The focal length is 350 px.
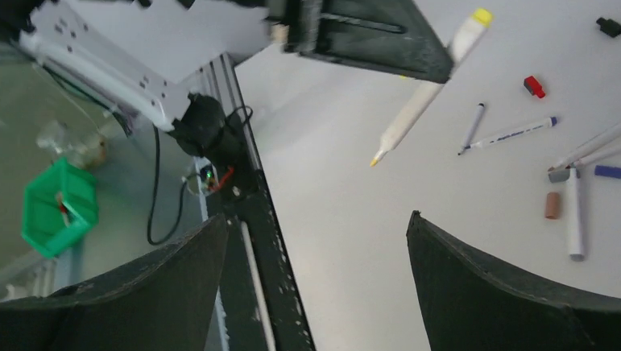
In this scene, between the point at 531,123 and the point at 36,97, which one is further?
the point at 36,97

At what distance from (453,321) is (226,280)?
1.582 ft

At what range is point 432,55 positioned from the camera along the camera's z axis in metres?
0.193

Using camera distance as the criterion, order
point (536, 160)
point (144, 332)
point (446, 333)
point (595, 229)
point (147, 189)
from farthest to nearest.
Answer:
1. point (147, 189)
2. point (536, 160)
3. point (595, 229)
4. point (446, 333)
5. point (144, 332)

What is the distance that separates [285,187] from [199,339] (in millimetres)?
455

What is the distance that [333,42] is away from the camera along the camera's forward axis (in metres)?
0.201

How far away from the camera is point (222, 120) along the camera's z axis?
1.878 feet

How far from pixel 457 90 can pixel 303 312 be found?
39.2cm

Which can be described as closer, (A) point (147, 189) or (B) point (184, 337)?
(B) point (184, 337)

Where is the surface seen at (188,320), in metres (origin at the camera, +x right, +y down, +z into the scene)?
(-0.038, 0.045, 0.107)

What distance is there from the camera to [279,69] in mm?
717

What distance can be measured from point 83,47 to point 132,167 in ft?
1.271

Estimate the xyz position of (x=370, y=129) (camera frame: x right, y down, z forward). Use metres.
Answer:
(0.095, -0.073, 0.552)

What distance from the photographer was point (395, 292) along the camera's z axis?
16.70 inches

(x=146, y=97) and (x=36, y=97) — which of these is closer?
(x=146, y=97)

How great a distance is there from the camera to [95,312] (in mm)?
63

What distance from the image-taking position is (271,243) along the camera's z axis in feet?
1.755

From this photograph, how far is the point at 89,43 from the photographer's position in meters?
0.439

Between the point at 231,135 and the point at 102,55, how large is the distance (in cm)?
22.9

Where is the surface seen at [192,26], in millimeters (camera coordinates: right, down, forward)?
(-256, -322, 763)

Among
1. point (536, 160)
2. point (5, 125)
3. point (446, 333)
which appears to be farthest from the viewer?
point (5, 125)

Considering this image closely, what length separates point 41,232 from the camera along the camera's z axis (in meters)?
0.726
